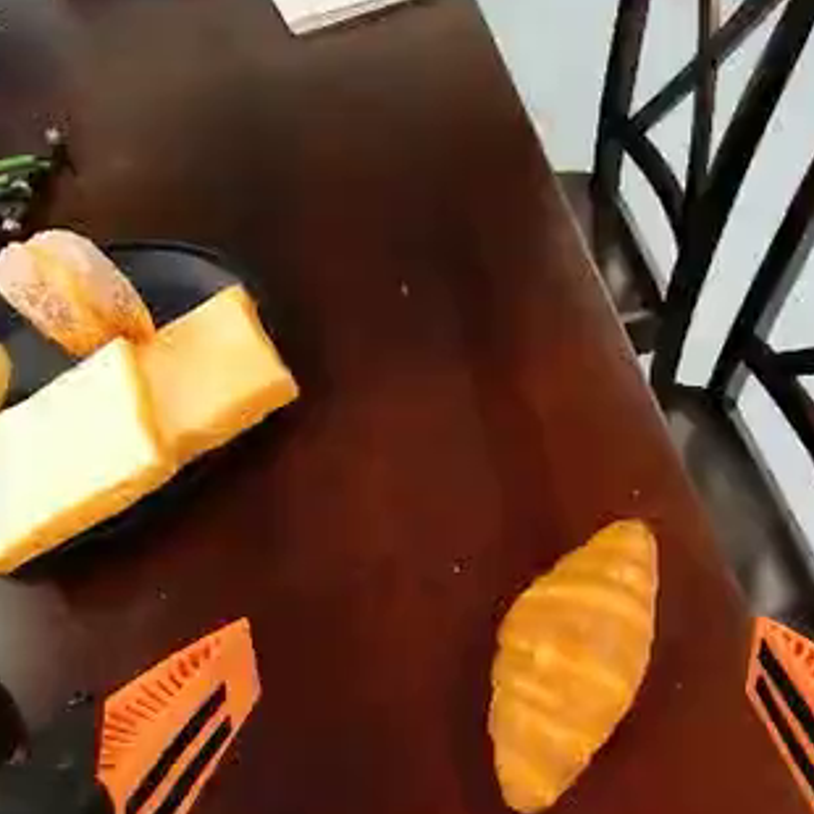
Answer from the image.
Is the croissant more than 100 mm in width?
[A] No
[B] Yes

[A]

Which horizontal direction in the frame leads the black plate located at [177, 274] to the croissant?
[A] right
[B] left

[A]

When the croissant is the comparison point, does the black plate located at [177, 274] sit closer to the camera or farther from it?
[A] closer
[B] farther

[B]

